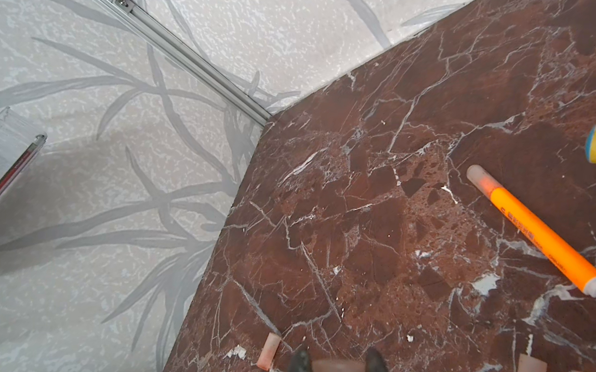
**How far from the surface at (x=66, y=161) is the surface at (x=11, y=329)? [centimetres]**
25.8 centimetres

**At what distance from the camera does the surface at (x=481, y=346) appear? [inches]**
9.0 inches

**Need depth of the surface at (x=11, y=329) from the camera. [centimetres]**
55.5 centimetres

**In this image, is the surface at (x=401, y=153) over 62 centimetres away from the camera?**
no

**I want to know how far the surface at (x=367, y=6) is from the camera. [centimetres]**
53.0 centimetres

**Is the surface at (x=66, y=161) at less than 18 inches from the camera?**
no

